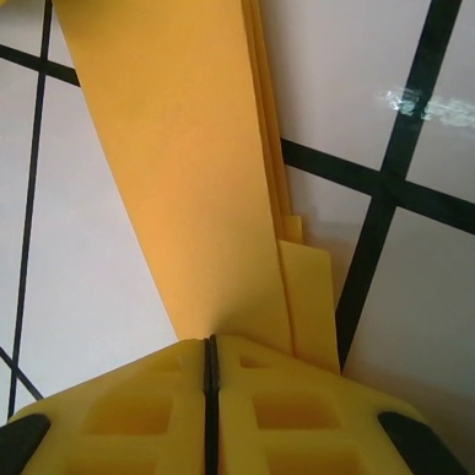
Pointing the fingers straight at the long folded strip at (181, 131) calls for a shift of one centimetre left and four centimetres up.
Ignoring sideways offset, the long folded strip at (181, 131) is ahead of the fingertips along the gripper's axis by two centimetres.
